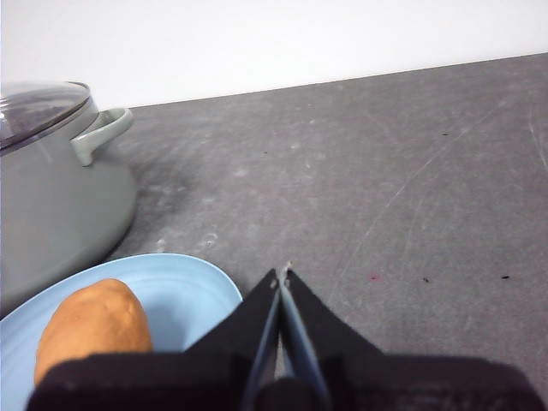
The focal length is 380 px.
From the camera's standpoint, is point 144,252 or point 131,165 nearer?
point 144,252

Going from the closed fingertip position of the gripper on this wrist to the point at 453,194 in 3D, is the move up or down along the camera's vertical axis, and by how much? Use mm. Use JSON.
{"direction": "up", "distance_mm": 35}

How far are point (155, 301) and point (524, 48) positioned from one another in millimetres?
664

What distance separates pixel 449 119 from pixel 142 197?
1.291 ft

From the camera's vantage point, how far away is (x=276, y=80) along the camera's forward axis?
2.355ft

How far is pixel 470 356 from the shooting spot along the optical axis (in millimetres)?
227

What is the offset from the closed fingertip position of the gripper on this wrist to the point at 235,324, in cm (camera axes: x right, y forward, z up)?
(-1.0, -4.3, -0.2)

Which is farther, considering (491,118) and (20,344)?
(491,118)

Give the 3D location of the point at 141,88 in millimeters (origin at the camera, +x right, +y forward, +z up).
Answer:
(-274, 765, 228)

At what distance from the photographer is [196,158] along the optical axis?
1.771ft

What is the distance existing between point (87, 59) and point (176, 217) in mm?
505

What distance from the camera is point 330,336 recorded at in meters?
0.086

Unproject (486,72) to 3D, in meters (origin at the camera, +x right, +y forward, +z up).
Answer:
(0.321, 0.605, 0.206)

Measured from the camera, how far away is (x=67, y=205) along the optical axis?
1.031ft

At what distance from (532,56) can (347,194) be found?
480mm

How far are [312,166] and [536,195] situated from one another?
223 millimetres

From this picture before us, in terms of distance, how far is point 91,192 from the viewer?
334mm

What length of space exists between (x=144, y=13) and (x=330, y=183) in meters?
0.502

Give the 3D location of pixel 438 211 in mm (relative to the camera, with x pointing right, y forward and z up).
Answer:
(139, 341, -7)

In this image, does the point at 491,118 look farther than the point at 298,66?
No

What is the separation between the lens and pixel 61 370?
0.178ft

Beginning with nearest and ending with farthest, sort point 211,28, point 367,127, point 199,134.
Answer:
point 367,127 → point 199,134 → point 211,28

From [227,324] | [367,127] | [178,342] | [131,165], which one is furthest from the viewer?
[131,165]

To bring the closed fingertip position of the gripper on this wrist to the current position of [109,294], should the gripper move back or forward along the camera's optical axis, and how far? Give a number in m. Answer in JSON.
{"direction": "forward", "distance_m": 0.111}

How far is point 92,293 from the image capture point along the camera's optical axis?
0.246m

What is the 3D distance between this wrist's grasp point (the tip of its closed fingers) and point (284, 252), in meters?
0.204

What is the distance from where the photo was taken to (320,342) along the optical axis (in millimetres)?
84
